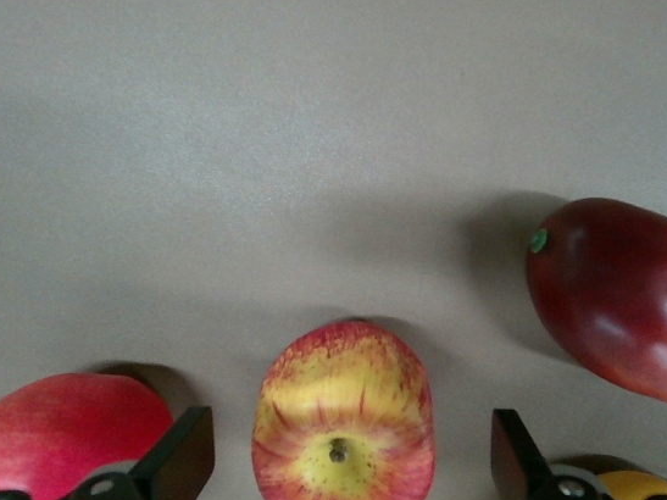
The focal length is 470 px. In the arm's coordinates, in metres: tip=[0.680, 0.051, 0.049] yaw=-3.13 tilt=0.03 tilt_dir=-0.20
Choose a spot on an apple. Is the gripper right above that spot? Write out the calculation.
Apple: pixel (343, 444)
Spot straight below the gripper: (352, 435)
Offset right in the picture ≈ -0.002 m
Offset up in the picture ≈ 0.001 m
Picture right, in the arm's axes = (cos(yaw), sin(yaw)) = (cos(-3.13), sin(-3.13)) = (-1.000, -0.012)
Picture up, in the arm's axes = (-sin(yaw), cos(yaw)) = (0.012, -1.000)
Move = offset right × picture right + offset up × picture up = -0.002 × (-1.000, -0.012) + 0.001 × (0.012, -1.000) = (0.002, -0.001) m
Goal = tip + move = (0.680, 0.051) + (0.002, -0.001) = (0.682, 0.050) m
Distance to move = √(0.002² + (-0.001)²) = 0.002 m
Lined up (within 0.02 m)? 0.002 < 0.02, so yes
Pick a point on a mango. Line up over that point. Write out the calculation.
Mango: pixel (652, 312)
Spot straight below the gripper: (352, 435)
Offset right in the picture ≈ 0.100 m
Offset up in the picture ≈ 0.043 m
Picture right, in the arm's axes = (cos(yaw), sin(yaw)) = (cos(-3.13), sin(-3.13)) = (-1.000, -0.012)
Picture up, in the arm's axes = (-sin(yaw), cos(yaw)) = (0.012, -1.000)
Move = offset right × picture right + offset up × picture up = 0.100 × (-1.000, -0.012) + 0.043 × (0.012, -1.000) = (-0.099, -0.044) m
Goal = tip + move = (0.680, 0.051) + (-0.099, -0.044) = (0.581, 0.007) m
Distance to move = √((-0.099)² + (-0.044)²) = 0.108 m
Lined up before moving (within 0.02 m)? 0.108 ≥ 0.02, so no
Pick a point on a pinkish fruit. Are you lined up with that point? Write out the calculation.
Pinkish fruit: pixel (61, 428)
Spot straight below the gripper: (352, 435)
Offset right in the picture ≈ -0.102 m
Offset up in the picture ≈ 0.004 m
Picture right, in the arm's axes = (cos(yaw), sin(yaw)) = (cos(-3.13), sin(-3.13)) = (-1.000, -0.012)
Picture up, in the arm's axes = (-sin(yaw), cos(yaw)) = (0.012, -1.000)
Move = offset right × picture right + offset up × picture up = -0.102 × (-1.000, -0.012) + 0.004 × (0.012, -1.000) = (0.102, -0.003) m
Goal = tip + move = (0.680, 0.051) + (0.102, -0.003) = (0.782, 0.048) m
Distance to move = √(0.102² + (-0.003)²) = 0.102 m
Lined up (within 0.02 m)? 0.102 ≥ 0.02, so no
